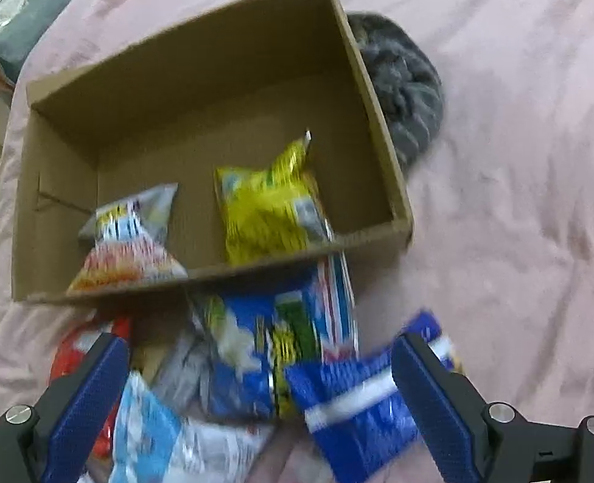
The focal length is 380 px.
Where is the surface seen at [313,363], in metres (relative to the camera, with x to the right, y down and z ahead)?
(0.009, 0.061, 0.183)

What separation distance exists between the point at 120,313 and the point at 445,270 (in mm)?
228

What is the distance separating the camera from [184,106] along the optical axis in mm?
315

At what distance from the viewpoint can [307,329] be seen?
0.195 m

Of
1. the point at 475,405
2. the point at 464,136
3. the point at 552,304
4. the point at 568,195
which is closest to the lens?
the point at 475,405

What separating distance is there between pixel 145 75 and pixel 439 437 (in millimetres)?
301

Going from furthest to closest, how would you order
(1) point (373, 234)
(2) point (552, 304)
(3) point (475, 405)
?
(2) point (552, 304) > (1) point (373, 234) > (3) point (475, 405)

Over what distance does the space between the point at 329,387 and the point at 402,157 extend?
0.185m

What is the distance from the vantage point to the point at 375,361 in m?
0.176

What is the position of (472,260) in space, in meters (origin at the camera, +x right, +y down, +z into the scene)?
(0.122, 0.013, 0.241)

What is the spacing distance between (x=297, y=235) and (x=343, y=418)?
11.3 centimetres

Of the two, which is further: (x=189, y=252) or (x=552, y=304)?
(x=189, y=252)

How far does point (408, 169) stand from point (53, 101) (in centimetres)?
30.7

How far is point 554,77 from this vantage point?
0.915 feet

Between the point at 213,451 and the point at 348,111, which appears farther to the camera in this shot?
the point at 348,111

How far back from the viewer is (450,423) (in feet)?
0.239

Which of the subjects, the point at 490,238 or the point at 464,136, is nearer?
the point at 490,238

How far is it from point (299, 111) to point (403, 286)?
0.161 meters

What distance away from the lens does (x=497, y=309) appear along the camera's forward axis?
21.9 cm

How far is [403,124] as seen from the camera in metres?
0.283

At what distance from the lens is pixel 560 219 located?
0.760ft

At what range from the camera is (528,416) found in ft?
0.578

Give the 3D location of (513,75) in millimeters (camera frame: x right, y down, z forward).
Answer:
(214, -157, 295)
